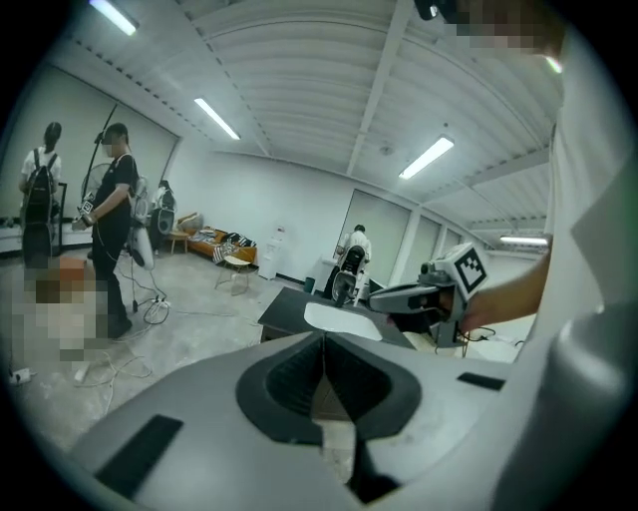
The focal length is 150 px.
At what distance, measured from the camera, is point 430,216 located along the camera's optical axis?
3.307 metres

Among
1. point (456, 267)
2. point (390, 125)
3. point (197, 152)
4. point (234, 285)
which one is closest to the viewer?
point (456, 267)

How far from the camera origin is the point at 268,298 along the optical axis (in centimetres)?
231.6

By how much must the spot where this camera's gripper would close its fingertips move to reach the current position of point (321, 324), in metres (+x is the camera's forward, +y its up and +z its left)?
(0.590, -0.289, 0.014)

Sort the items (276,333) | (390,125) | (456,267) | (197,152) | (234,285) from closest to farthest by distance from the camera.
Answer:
(456,267), (276,333), (390,125), (234,285), (197,152)

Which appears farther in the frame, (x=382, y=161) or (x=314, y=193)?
(x=314, y=193)

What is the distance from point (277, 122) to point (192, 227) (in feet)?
9.851

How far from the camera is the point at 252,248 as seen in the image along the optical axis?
3245 mm

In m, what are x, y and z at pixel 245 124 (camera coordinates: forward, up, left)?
(1.901, 2.254, 1.319)

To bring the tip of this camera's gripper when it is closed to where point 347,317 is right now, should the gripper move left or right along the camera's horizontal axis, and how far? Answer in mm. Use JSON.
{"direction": "right", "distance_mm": 142}

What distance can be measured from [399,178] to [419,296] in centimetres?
337.4

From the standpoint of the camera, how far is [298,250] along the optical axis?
11.168 ft

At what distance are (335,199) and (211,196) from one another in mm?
3227

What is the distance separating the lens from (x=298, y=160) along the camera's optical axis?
3.050 metres

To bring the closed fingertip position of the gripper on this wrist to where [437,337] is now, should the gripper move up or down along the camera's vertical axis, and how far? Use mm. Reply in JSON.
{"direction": "down", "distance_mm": 76}

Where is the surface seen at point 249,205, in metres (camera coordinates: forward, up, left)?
(3.306, 1.224, 1.765)

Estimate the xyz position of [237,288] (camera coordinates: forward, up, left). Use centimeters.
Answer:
(224.6, -55.0, 140.2)

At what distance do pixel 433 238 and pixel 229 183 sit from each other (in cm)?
544.9

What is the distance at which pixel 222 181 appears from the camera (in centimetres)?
322.9

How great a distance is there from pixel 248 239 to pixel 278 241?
879 mm

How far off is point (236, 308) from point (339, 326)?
158.9 cm

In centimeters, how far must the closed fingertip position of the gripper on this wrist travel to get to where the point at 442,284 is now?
18.7

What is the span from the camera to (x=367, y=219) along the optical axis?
3.352 meters

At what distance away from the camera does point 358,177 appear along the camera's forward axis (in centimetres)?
303.2

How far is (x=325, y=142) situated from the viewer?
2364 millimetres

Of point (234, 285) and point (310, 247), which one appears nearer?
point (234, 285)

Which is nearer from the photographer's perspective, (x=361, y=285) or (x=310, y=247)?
(x=361, y=285)
